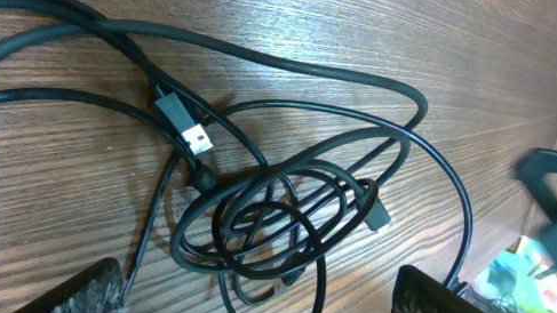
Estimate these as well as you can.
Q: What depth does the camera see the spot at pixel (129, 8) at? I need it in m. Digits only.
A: 0.124
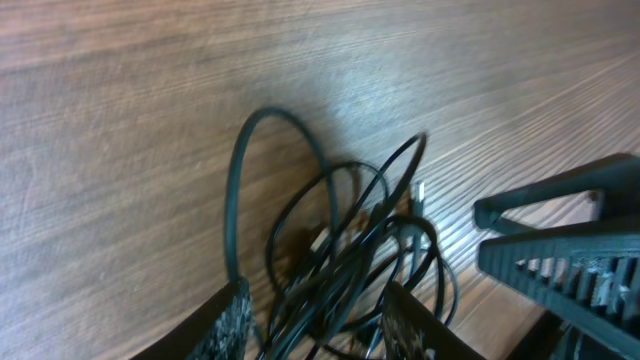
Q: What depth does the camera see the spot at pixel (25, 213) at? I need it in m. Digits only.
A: 0.127
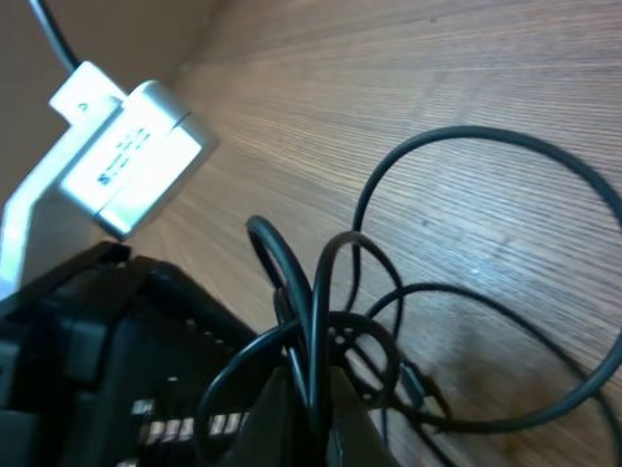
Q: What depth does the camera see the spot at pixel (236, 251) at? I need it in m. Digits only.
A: 0.364
